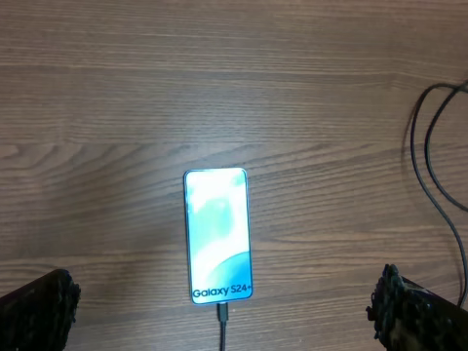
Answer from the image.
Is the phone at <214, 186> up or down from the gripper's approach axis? Move down.
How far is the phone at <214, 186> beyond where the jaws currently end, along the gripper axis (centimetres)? 26.4 centimetres.
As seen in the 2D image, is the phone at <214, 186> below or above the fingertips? In the 2D image, the phone at <214, 186> is above the fingertips.
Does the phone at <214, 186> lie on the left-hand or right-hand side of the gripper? Left, I think.
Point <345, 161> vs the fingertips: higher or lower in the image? Point <345, 161> is higher in the image.
